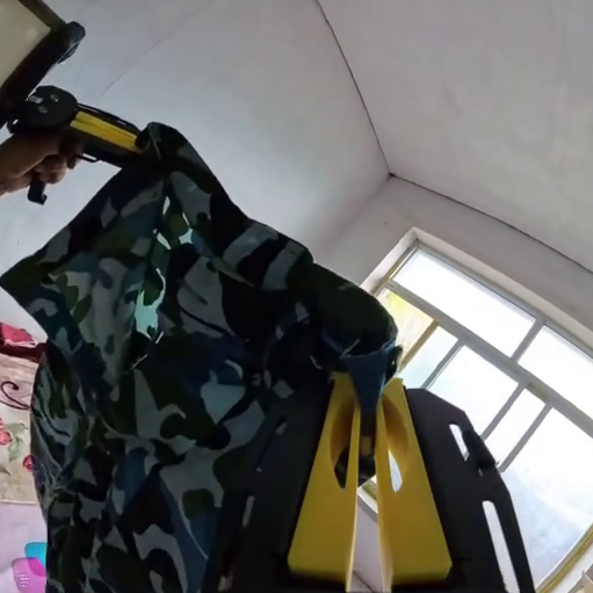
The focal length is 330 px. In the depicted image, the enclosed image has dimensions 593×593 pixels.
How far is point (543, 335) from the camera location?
2384mm

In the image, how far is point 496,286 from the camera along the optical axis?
2769 millimetres

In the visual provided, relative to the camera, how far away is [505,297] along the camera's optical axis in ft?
8.766

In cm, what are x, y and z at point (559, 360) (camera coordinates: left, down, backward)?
(-228.0, 45.5, -221.3)

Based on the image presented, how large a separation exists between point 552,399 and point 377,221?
8.272ft

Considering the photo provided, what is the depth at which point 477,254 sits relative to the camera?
277.0 centimetres

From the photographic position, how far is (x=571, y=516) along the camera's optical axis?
1.569 meters

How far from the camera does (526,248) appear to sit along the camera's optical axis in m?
2.551

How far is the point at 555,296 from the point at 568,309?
15.9cm

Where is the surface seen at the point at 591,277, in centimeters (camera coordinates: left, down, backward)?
(-250.0, -31.3, -211.7)

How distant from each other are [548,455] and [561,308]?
1268 millimetres

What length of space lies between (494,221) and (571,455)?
2.305 meters

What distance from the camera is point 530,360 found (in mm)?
2346

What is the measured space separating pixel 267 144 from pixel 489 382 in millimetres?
2819

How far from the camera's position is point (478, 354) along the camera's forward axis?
260.6cm

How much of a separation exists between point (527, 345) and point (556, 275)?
0.690 meters

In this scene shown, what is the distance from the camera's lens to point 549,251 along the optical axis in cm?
242.4

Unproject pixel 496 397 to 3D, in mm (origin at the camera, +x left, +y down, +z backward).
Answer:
(-1699, 814, -2355)
